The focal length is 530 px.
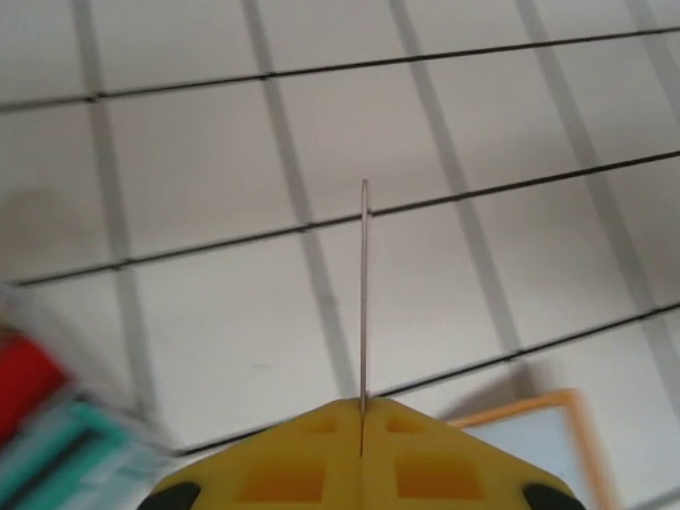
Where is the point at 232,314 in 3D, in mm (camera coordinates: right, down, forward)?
(-57, 31, 282)

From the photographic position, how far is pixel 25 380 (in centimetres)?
21.0

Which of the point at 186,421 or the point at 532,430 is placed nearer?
the point at 186,421

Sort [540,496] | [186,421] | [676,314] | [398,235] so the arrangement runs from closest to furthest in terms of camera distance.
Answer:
1. [540,496]
2. [186,421]
3. [398,235]
4. [676,314]

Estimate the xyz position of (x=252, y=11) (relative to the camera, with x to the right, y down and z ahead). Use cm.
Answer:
(-5.6, -15.6, 33.0)

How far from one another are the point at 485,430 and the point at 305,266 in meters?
0.13

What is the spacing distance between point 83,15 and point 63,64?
3.5 cm

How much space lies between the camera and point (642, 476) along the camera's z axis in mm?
300

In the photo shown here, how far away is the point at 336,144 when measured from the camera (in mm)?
318

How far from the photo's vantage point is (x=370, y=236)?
12.08 inches

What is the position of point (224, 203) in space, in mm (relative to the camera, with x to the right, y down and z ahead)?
(-65, -29, 296)

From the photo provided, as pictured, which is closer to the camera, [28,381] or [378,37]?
[28,381]

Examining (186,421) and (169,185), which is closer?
(186,421)

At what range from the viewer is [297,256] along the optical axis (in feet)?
0.97

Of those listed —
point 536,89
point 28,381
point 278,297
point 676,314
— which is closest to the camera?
point 28,381

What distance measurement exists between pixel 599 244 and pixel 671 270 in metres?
0.05

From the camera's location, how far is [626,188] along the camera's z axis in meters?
0.35

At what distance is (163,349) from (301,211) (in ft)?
0.34

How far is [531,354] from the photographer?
30.7 centimetres

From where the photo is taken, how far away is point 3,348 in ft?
0.67

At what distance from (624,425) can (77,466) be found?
0.942ft

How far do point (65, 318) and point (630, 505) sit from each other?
12.60 inches

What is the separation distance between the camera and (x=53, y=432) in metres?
0.21
